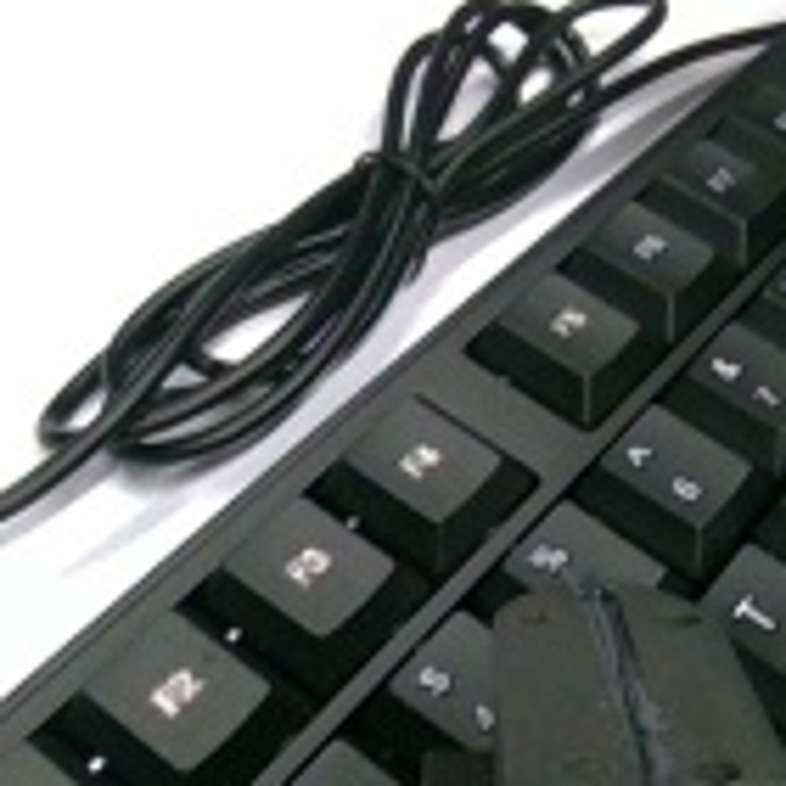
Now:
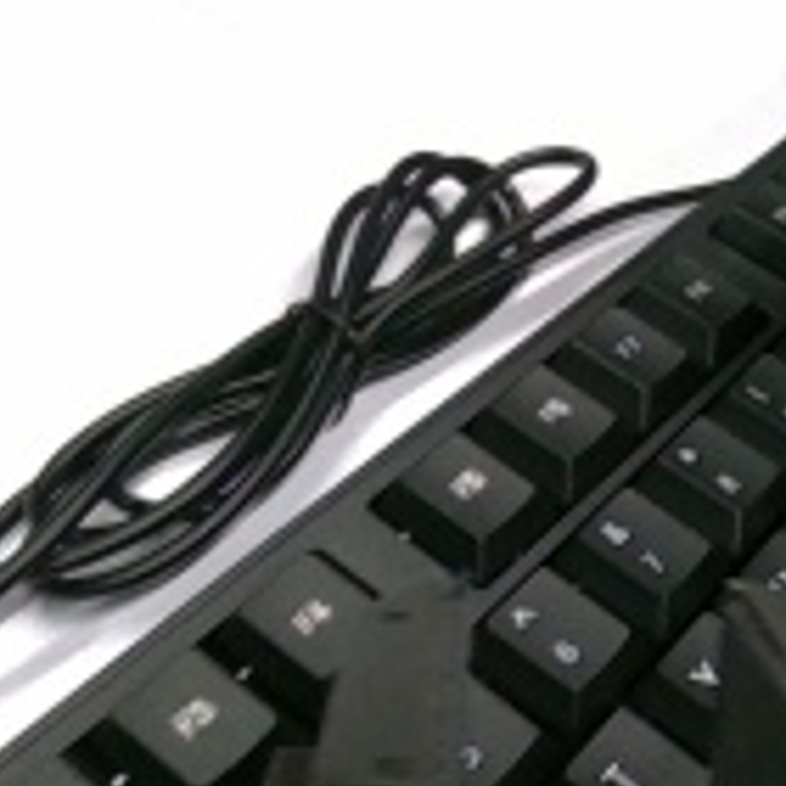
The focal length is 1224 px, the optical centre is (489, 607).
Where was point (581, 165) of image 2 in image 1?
[647, 5]
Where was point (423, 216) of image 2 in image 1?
[485, 65]
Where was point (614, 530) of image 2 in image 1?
[724, 365]
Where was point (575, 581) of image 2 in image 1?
[688, 418]
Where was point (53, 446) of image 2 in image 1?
[125, 314]
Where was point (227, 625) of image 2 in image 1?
[331, 474]
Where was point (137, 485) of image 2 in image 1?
[215, 347]
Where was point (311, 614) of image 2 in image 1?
[419, 458]
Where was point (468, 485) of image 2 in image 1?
[569, 323]
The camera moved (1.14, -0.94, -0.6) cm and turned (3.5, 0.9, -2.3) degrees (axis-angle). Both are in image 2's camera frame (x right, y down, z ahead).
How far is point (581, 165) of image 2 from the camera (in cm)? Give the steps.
In image 1: (647, 5)
Lens distortion: small
Without the rotation = (647, 5) rotated by (-3.5, -0.9, 2.3) degrees = (645, 102)
Shift in x = 645 - 581 = 64 px
Pixels from centre = 645 - 489 = 156 px
Depth = (focal length × move right - pixels from centre × move ahead) / shift = (1224 × 1.14 - 156 × (-0.6)) / 64 = (1395.36 - (-93.6)) / 64 = 1488.96 / 64 = 23.3 cm
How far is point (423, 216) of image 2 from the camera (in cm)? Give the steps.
In image 1: (485, 65)
Lens distortion: small
Without the rotation = (485, 65) rotated by (-3.5, -0.9, 2.3) degrees = (486, 152)
Shift in y = 152 - 216 = -64 px
Pixels from centre = 152 - 607 = -455 px
Depth = (focal length × move down - pixels from centre × move ahead) / shift = (1224 × (-0.94) - (-455) × (-0.6)) / (-64) = (-1150.56 - 273) / (-64) = -1423.56 / (-64) = 22.2 cm
